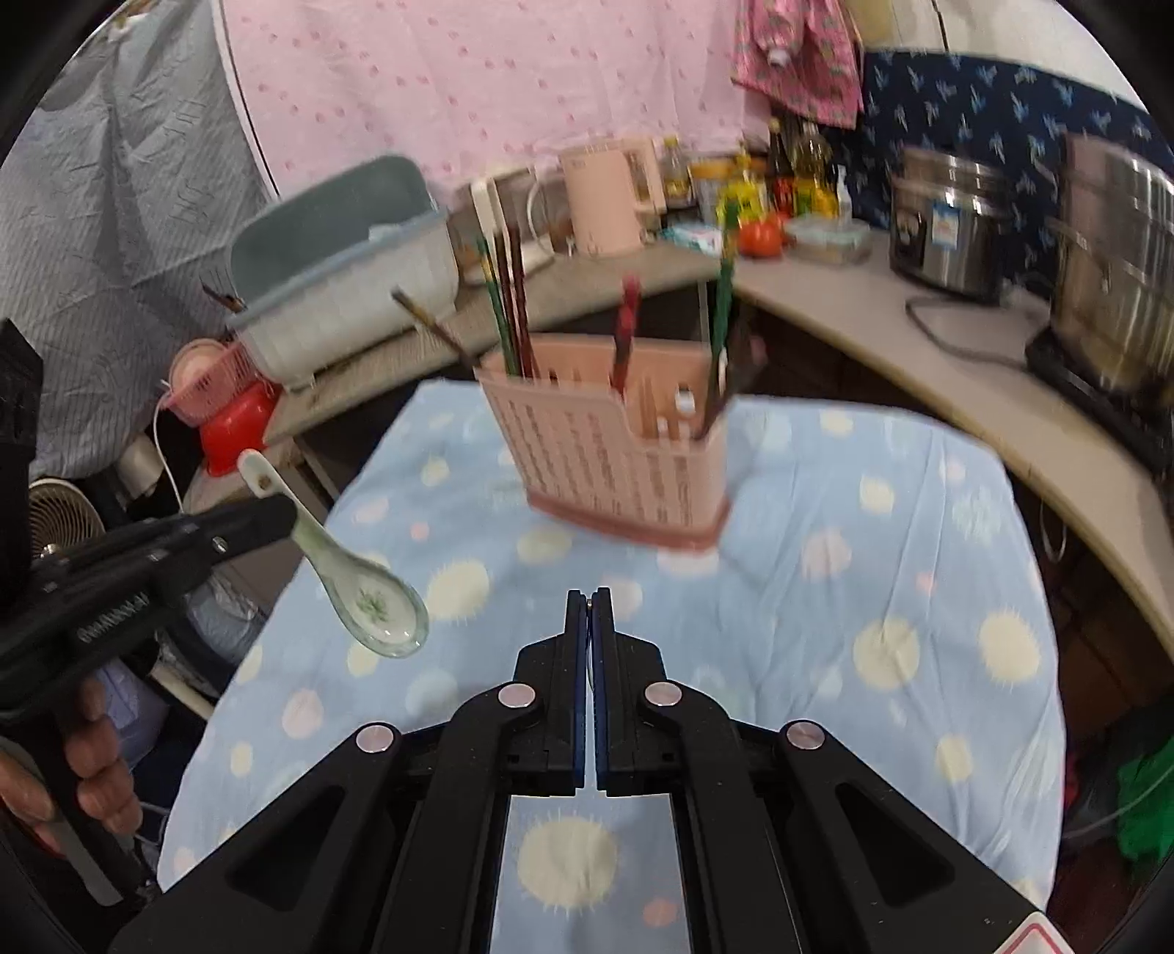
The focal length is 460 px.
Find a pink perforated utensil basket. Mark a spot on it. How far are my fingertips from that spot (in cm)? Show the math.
Where the fingertips would meet: pixel (594, 620), depth ≈ 12.9 cm
Pink perforated utensil basket: pixel (593, 465), depth ≈ 33.6 cm
Forward = object depth - fingertip depth = 33.6 - 12.9 = 20.7 cm
Right of the fingertips ≈ 0.1 cm
Down from the fingertips ≈ -5.8 cm
Distance = sqrt(forward^2 + right^2 + down^2) = sqrt(20.7^2 + 0.1^2 + (-5.8)^2) = 21.5 cm
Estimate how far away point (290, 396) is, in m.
0.637
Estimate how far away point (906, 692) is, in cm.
22.1
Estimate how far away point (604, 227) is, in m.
0.764
